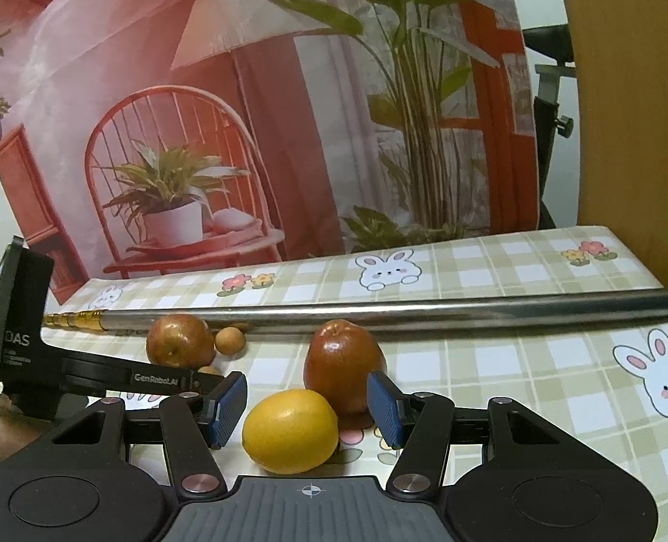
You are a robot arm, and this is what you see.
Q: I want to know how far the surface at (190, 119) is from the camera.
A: About 66.4 centimeters from the camera.
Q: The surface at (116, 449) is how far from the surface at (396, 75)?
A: Roughly 71.1 centimeters.
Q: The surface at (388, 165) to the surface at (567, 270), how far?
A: Close to 42.5 centimeters.
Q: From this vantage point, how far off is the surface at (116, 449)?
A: I'd estimate 5.7 centimeters.
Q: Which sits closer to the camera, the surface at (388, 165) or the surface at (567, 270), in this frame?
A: It looks like the surface at (567, 270) is nearer.
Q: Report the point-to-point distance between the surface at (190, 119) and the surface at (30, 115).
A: roughly 50.6 centimeters
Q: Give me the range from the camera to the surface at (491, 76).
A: Estimated at 59.2 centimeters.
